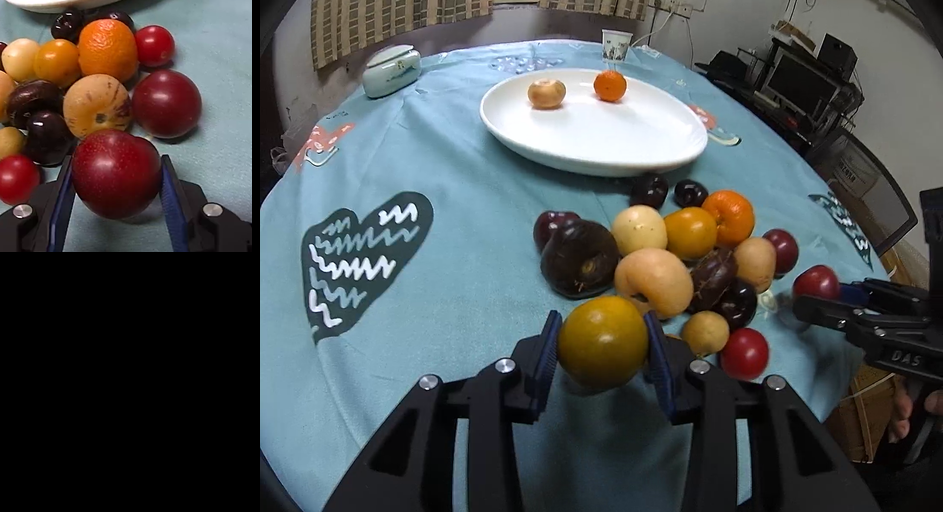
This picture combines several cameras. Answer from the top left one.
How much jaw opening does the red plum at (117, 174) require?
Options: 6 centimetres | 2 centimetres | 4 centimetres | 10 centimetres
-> 4 centimetres
